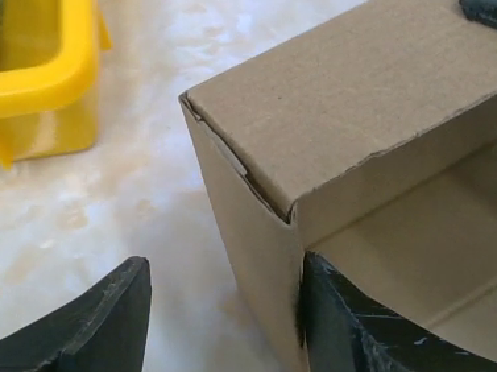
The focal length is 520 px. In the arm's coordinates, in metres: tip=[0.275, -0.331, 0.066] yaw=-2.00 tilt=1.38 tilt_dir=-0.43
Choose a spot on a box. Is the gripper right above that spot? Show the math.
Box: at (396, 144)
Spot straight below the gripper: (229, 318)
Error right in the image ≈ 0.040 m
Error up in the image ≈ 0.009 m
Image right, in the arm's axes = (cos(yaw), sin(yaw)) = (cos(-2.00), sin(-2.00)) = (-0.416, -0.909)
Image up, in the arm's axes = (-sin(yaw), cos(yaw)) = (0.909, -0.416)
Move = error right × image right + error up × image up = 0.040 × (-0.416, -0.909) + 0.009 × (0.909, -0.416) = (-0.008, -0.040) m
New position = tip + move = (0.275, -0.331) + (-0.008, -0.040) = (0.267, -0.371) m
Distance to move = √((-0.008)² + (-0.040)²) = 0.041 m
Lined up (within 0.02 m)? 0.041 ≥ 0.02, so no
